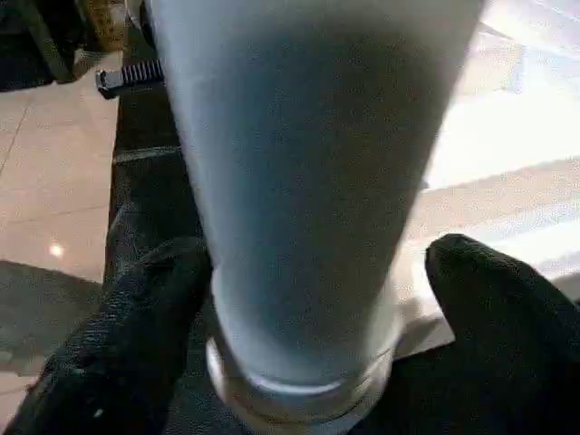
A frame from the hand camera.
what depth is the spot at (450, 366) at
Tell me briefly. The camera is 14.2 cm from the spot at (450, 366).
